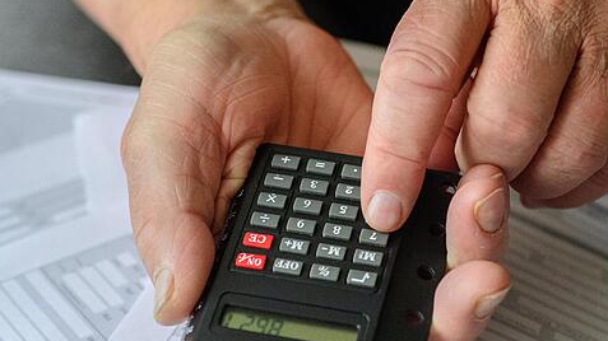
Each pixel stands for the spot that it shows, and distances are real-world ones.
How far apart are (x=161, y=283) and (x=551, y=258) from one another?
0.26 metres

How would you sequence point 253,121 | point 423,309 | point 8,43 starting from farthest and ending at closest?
point 8,43 > point 253,121 > point 423,309

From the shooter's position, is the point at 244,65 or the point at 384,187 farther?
the point at 244,65

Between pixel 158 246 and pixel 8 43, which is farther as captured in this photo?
pixel 8 43

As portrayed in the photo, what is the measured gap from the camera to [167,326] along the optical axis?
515 millimetres

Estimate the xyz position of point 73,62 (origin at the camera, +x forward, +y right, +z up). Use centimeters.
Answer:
(85, -19, 9)

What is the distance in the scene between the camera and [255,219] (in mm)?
516

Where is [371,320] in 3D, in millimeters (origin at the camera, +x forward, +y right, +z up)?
(461, 31, -68)

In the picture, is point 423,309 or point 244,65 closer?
point 423,309

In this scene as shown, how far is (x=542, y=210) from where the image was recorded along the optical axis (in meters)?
0.66

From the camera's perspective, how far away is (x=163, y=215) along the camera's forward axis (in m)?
0.51

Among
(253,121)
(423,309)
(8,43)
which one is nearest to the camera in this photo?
(423,309)

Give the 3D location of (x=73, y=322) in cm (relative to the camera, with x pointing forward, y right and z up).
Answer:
(56, -13, -8)

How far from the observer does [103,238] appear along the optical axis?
627 millimetres

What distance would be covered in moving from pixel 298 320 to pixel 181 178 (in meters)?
0.11

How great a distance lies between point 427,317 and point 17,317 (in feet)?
0.78

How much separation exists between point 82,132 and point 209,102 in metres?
0.19

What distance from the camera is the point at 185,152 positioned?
540 millimetres

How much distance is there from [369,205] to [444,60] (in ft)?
0.26

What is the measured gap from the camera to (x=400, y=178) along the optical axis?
487mm

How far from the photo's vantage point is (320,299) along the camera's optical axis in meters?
0.47

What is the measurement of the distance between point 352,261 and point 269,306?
47 millimetres

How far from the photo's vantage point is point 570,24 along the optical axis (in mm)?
497
